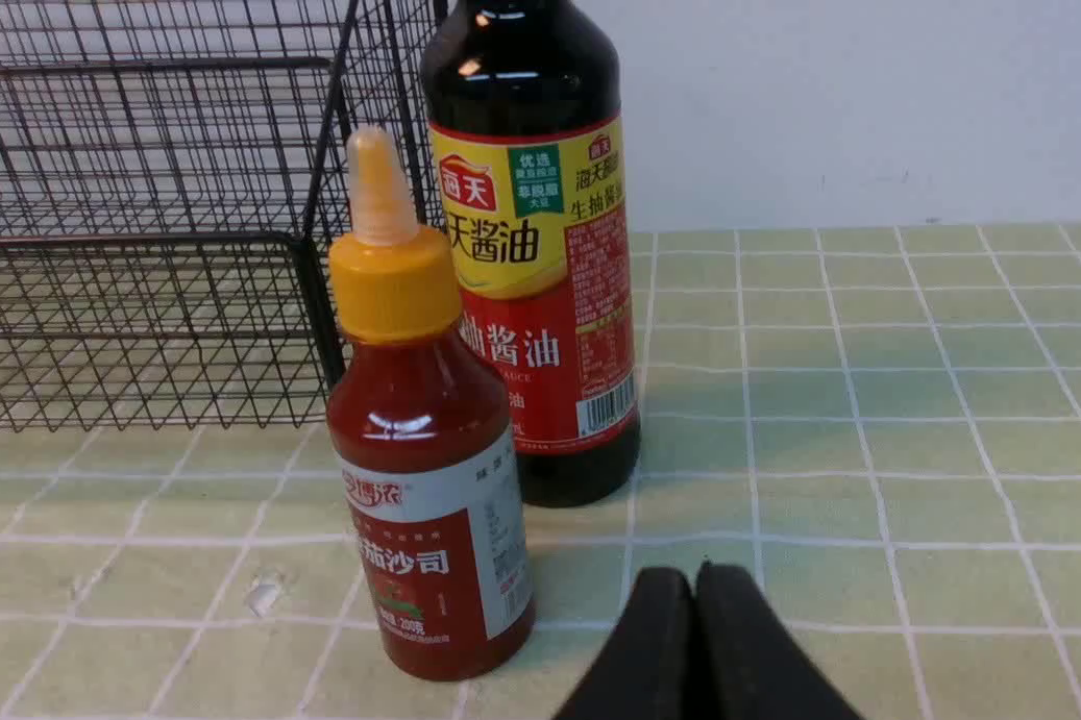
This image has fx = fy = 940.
- Test: the small red sauce bottle at <417, 407> width greater than 4 inches?
- no
- I'd like the distance from the camera to the small red sauce bottle at <417, 407>. Use inches.
- About 9.8 inches from the camera.
